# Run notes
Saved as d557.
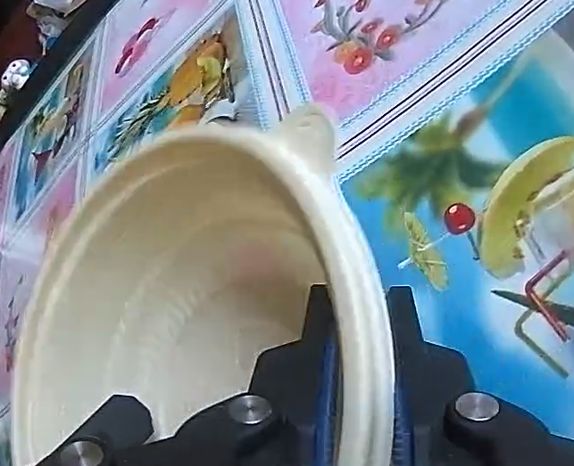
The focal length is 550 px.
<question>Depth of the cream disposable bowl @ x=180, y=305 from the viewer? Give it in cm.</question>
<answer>17.8 centimeters</answer>
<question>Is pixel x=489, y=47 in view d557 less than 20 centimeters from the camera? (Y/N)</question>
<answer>Y</answer>
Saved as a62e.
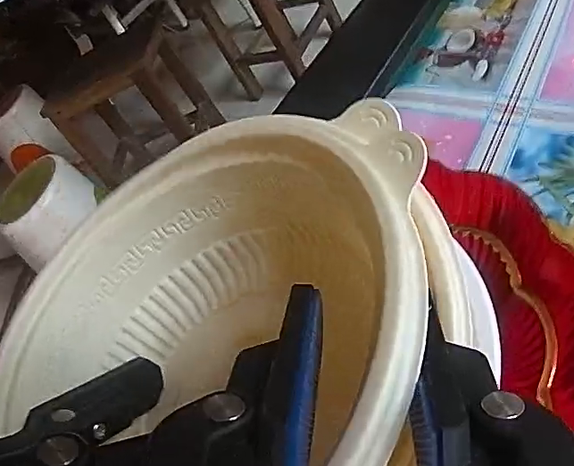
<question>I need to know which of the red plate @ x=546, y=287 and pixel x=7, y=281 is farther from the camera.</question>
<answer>pixel x=7, y=281</answer>
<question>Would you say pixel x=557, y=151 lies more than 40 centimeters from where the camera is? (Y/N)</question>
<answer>N</answer>
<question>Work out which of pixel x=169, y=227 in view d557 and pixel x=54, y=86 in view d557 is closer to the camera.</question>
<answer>pixel x=169, y=227 in view d557</answer>
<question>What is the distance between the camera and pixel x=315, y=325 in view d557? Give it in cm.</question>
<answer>10.4 centimeters</answer>
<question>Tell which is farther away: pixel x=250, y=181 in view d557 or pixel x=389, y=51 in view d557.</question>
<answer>pixel x=389, y=51 in view d557</answer>
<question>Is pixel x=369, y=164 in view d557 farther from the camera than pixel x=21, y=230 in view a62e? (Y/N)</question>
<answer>N</answer>
